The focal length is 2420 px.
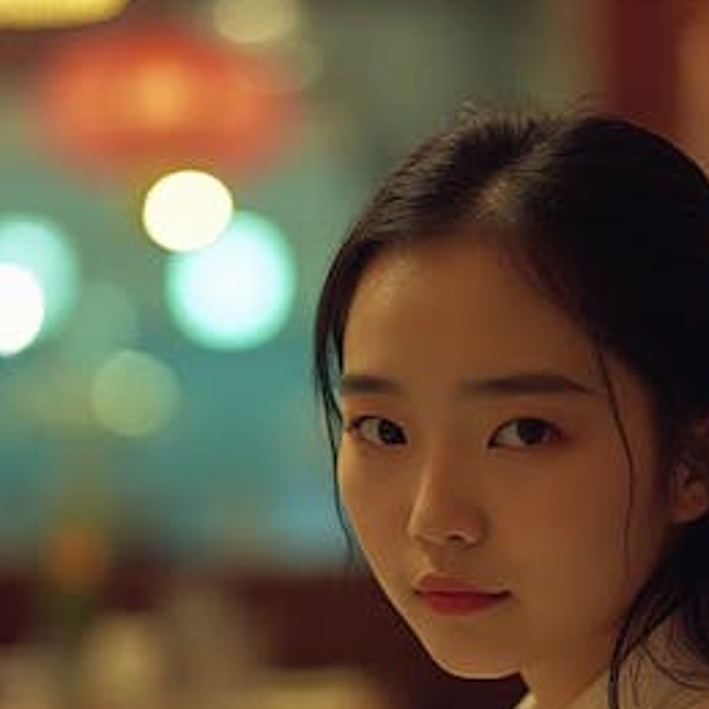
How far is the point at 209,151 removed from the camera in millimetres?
5416

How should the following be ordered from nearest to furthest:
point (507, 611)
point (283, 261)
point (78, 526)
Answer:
point (507, 611) → point (78, 526) → point (283, 261)

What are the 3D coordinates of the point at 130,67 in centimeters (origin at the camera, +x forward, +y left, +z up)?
(534, 48, 62)

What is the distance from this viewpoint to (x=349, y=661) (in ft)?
16.5

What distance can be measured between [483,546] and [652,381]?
12cm

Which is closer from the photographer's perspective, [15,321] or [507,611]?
[507,611]

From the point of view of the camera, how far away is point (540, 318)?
118 cm

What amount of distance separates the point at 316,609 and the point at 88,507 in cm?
57

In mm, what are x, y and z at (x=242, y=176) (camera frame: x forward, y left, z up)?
(5871, 267, 424)

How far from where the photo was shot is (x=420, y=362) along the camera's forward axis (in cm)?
119

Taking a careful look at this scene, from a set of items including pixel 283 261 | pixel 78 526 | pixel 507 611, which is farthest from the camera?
pixel 283 261

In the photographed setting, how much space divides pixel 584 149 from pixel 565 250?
0.22ft

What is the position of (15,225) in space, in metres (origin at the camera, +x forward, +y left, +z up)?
(5.75, 0.79, 0.30)

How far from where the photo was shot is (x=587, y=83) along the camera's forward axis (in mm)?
5379

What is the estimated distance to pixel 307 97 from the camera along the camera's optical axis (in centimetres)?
607

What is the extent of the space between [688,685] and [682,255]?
215 mm

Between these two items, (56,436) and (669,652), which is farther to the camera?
(56,436)

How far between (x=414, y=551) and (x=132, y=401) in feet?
15.4

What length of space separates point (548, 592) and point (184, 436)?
466 centimetres

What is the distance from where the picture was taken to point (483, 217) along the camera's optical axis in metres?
1.20

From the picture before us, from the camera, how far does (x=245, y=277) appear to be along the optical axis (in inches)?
233

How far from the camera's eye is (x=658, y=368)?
119 cm

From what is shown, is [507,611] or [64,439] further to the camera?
[64,439]
